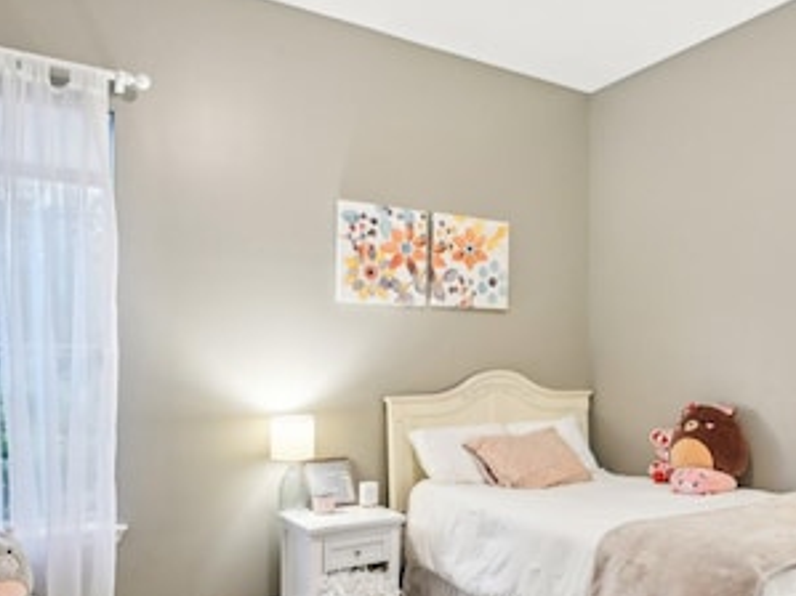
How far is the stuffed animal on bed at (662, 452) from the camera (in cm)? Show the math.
Edges: (661, 428), (660, 484)
Real size ≈ 28.7 cm
Size in pixels = √((661 − 660)² + (484 − 428)²) = 56 px
Focal length ≈ 710 px
Distance = focal length × real size / size in pixels = 710 × 28.7 / 56 = 363.9 cm
